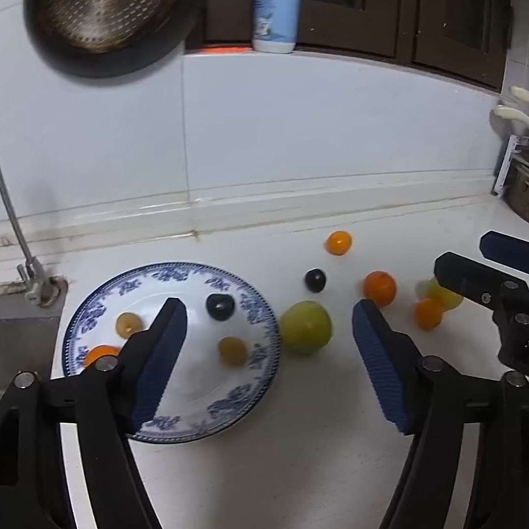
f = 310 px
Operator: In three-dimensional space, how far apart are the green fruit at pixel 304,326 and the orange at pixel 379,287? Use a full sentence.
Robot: Measured in 3D, the distance from the green fruit at pixel 304,326 to the orange at pixel 379,287 is 10.7 centimeters.
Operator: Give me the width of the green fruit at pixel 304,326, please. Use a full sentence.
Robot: The green fruit at pixel 304,326 is approximately 4.6 centimeters in width.
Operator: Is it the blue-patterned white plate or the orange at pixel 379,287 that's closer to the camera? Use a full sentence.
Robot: The nearer to the camera, of the blue-patterned white plate and the orange at pixel 379,287, is the blue-patterned white plate.
